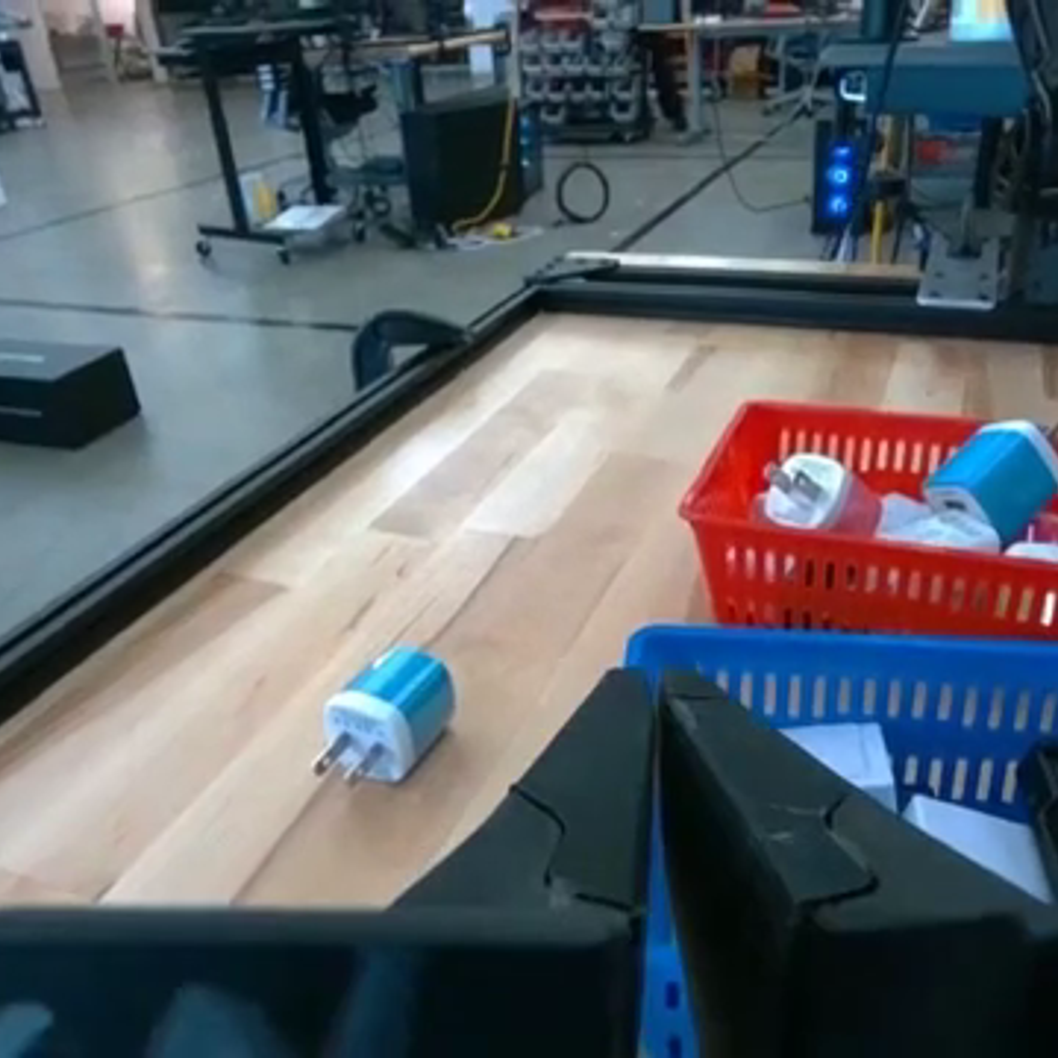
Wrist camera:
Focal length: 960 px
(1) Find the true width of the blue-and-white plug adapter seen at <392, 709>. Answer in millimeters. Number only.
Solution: 31
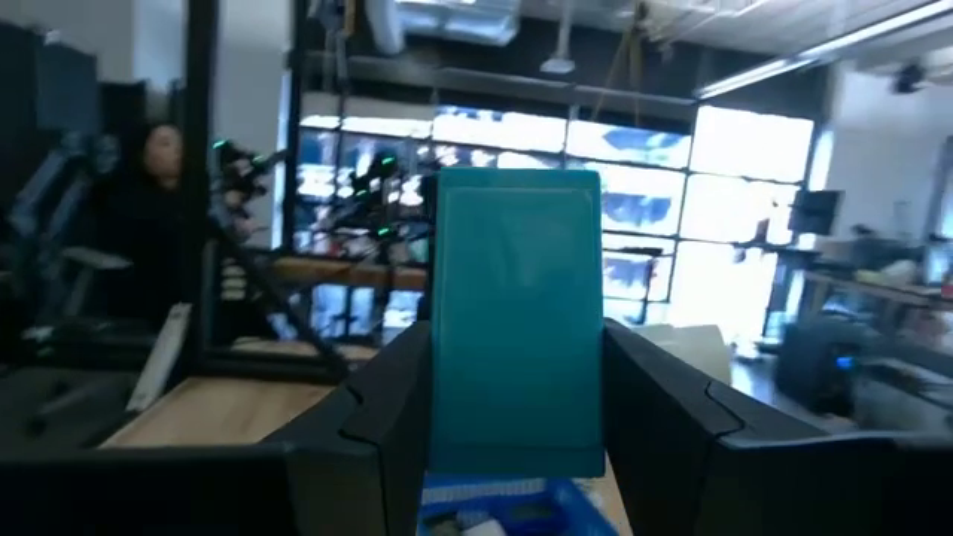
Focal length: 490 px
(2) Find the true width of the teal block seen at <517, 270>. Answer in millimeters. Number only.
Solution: 34
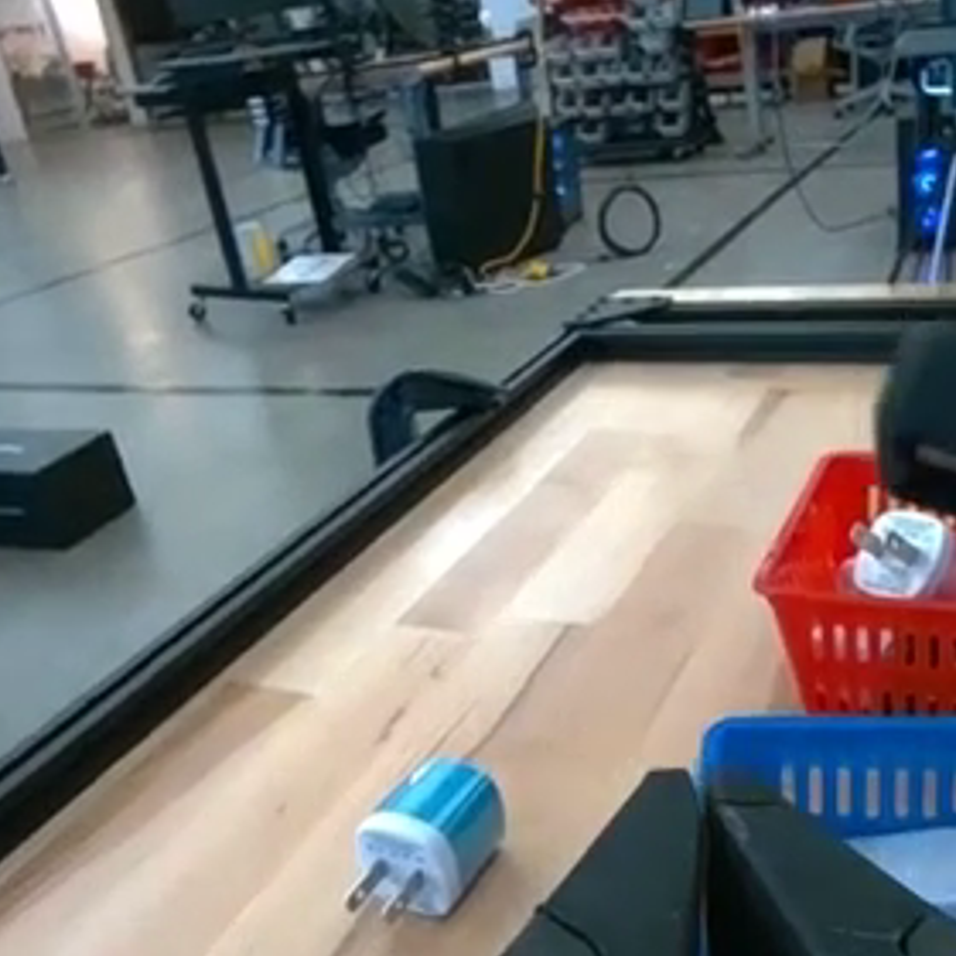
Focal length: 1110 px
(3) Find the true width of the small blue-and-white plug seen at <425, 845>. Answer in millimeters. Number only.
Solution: 32
